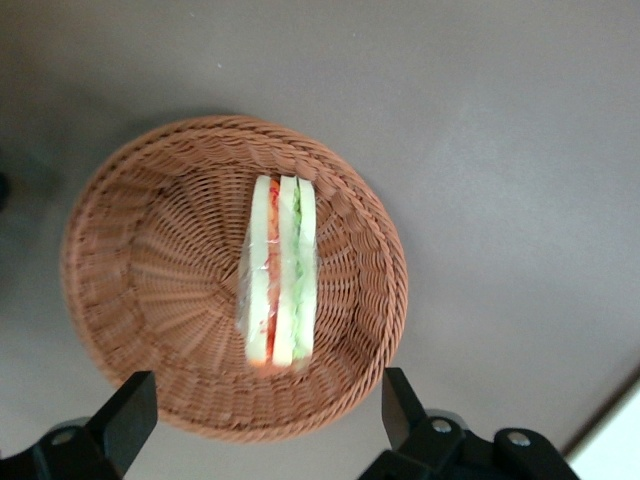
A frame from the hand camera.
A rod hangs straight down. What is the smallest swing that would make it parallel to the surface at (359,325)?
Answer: approx. 28 degrees
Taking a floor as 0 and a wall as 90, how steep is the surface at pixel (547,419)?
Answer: approx. 0 degrees
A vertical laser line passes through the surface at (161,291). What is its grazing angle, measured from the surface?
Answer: approx. 84 degrees
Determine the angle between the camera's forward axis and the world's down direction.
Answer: approx. 15 degrees
